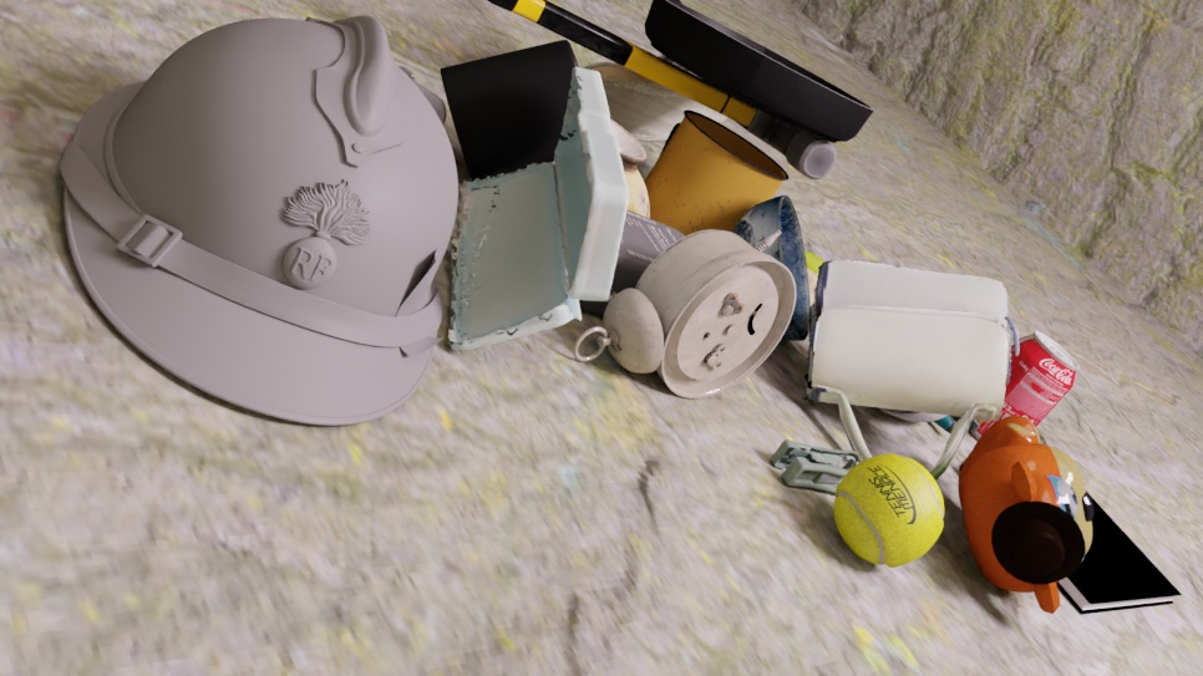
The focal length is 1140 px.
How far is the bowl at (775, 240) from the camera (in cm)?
89.4
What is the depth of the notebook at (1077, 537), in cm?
95.9
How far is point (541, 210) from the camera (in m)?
0.62
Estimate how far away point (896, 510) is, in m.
0.65
